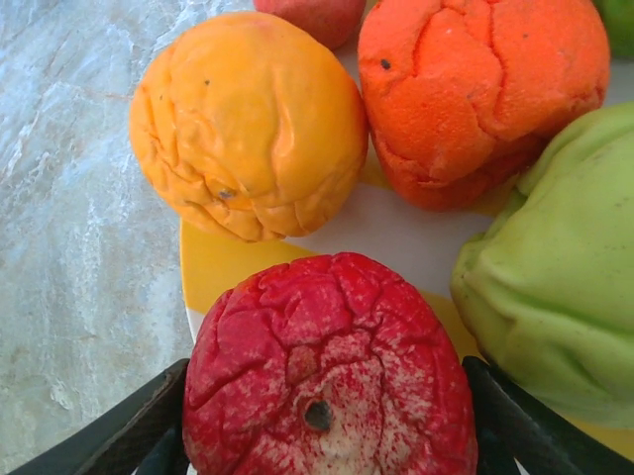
Question: If I'm looking through this camera, how far away is the surface at 168,401? Answer in mm. Number only.
Answer: 77

Question: red apple visible? Return a boolean.
Answer: True

